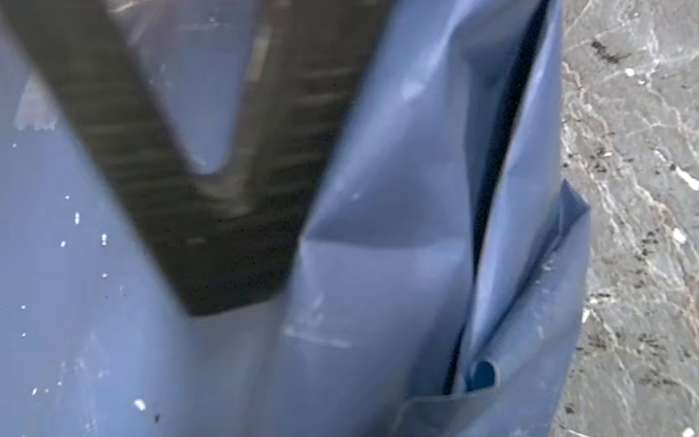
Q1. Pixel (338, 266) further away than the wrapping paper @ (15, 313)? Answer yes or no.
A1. No.

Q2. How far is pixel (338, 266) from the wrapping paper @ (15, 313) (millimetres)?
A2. 88 millimetres.

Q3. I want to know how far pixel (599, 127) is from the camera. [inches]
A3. 5.8 inches.

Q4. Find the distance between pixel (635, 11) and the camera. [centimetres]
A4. 14.6 centimetres.

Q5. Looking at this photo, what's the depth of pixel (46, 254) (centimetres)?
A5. 12.7 centimetres.

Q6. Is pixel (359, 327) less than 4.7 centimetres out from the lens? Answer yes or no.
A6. No.

